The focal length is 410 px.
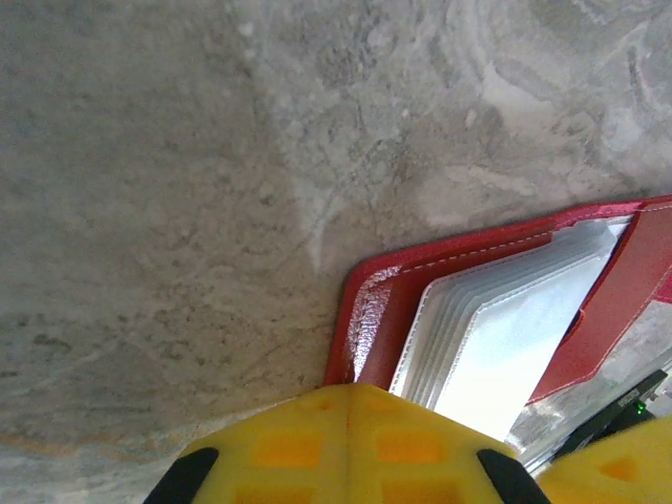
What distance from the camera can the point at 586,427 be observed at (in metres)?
0.384

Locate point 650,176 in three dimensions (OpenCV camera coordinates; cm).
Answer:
(9.8, -2.4, 12.9)

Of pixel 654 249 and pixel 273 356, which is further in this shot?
pixel 654 249

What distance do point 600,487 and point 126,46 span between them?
0.099m

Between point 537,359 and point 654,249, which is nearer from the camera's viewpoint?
point 537,359

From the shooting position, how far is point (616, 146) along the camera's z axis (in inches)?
4.12

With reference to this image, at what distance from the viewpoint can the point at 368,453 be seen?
6.3 centimetres

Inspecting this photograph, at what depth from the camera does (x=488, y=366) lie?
100 millimetres

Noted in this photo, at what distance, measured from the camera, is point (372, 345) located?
0.281 ft

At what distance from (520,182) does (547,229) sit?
0.068 feet

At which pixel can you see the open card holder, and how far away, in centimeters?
[383,305], 8.1 centimeters

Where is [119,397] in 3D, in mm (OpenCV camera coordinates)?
(-33, 22, 61)

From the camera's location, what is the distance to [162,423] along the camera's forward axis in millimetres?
69

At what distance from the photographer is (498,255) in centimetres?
9.3

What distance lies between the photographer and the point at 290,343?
0.249 feet

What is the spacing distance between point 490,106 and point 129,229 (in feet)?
0.195

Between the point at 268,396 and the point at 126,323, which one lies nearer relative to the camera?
the point at 126,323

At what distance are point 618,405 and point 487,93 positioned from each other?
0.465m
